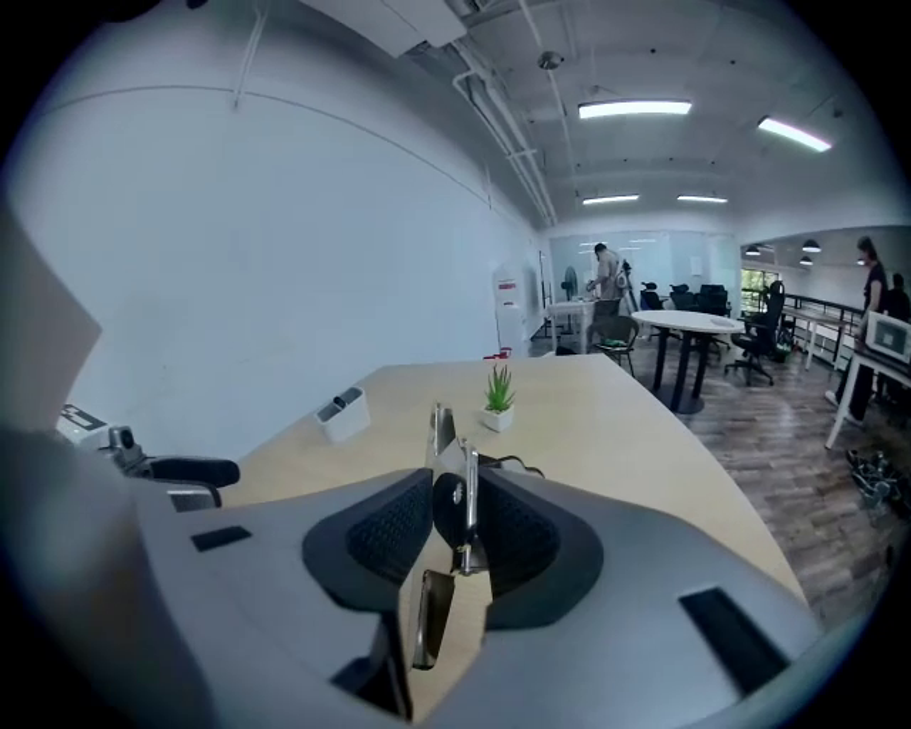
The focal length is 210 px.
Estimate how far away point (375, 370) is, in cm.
101.5
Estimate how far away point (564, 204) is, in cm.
389.1
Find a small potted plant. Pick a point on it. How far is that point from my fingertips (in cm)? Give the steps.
Where the fingertips would meet: at (439, 465), depth ≈ 10.7 cm
Small potted plant: at (498, 413), depth ≈ 41.5 cm
Forward = object depth − fingertip depth = 41.5 − 10.7 = 30.8 cm
Right of the fingertips ≈ 9.8 cm
Down from the fingertips ≈ 4.5 cm
Distance = √(forward² + right² + down²) = √(30.8² + 9.8² + 4.5²) = 32.6 cm
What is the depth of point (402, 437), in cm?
46.0
